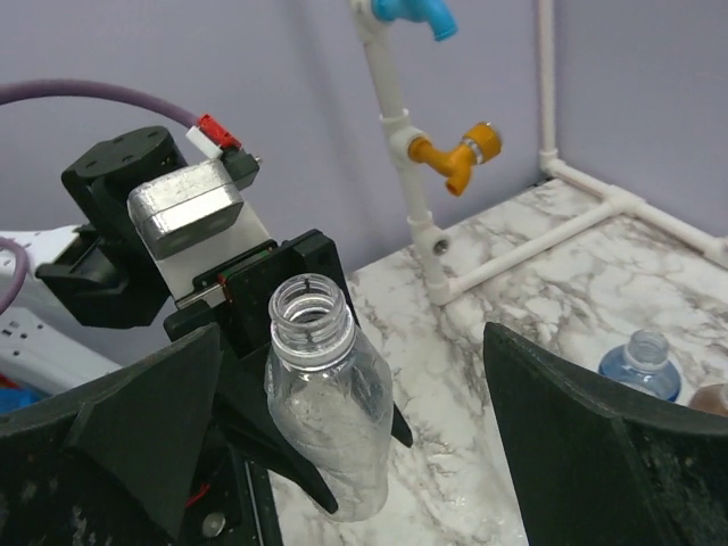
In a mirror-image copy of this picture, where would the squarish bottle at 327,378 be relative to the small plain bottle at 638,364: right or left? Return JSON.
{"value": "right"}
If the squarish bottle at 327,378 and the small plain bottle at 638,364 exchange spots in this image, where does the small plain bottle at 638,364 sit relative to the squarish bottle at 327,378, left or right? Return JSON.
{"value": "left"}
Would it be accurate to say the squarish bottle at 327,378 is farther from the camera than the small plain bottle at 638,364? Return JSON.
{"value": "no"}
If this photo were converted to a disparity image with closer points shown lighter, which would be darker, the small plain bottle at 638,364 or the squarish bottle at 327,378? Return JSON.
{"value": "the small plain bottle"}
